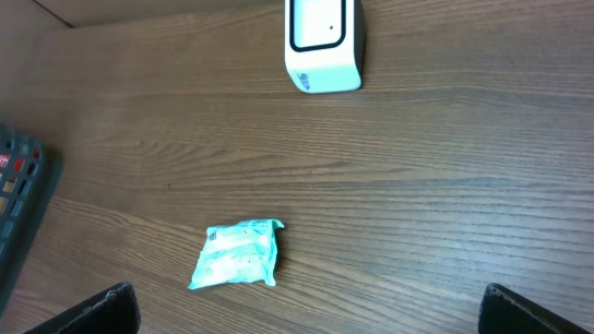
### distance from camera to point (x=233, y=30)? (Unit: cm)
That's 59.6 centimeters.

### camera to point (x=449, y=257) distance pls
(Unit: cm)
34.6 centimeters, roughly.

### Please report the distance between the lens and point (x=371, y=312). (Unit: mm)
The camera is 361 millimeters from point (x=371, y=312).

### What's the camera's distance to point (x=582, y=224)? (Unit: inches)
Depth: 12.1 inches.

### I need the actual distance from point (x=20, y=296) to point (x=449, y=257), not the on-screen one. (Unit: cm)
Around 69.3 centimeters, point to point.

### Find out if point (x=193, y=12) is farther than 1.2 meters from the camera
No

